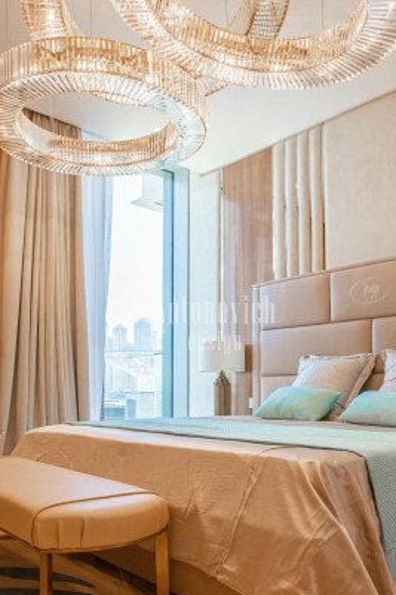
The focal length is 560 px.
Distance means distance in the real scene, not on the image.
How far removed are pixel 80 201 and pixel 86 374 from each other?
5.09ft

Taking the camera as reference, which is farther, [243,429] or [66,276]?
[66,276]

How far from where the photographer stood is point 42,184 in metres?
5.03

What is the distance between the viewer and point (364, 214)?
4.40 m

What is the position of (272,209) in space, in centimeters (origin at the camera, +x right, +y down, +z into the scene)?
(68, -76, 521)

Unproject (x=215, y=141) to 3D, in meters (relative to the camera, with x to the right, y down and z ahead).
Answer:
(0.17, -1.37, 5.30)

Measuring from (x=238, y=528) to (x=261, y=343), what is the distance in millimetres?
3179

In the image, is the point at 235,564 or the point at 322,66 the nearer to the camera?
the point at 235,564

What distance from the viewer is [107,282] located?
17.6 ft

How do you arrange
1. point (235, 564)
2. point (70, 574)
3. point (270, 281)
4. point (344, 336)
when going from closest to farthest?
point (235, 564) → point (70, 574) → point (344, 336) → point (270, 281)

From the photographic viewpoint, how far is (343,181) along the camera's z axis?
4597 millimetres

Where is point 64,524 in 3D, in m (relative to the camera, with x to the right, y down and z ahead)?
(-0.40, 0.68, 1.61)

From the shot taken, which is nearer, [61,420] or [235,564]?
[235,564]

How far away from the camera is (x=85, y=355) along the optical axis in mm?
4994

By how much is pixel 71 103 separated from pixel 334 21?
218 centimetres

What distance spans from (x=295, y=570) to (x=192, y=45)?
6.66 ft

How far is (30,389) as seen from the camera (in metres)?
4.67

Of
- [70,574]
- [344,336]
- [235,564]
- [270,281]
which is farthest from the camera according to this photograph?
[270,281]

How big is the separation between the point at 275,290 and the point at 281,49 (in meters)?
2.52

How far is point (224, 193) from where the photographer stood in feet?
19.0

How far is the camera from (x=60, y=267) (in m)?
5.02

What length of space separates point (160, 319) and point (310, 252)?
1.92m

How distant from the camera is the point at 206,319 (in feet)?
19.1
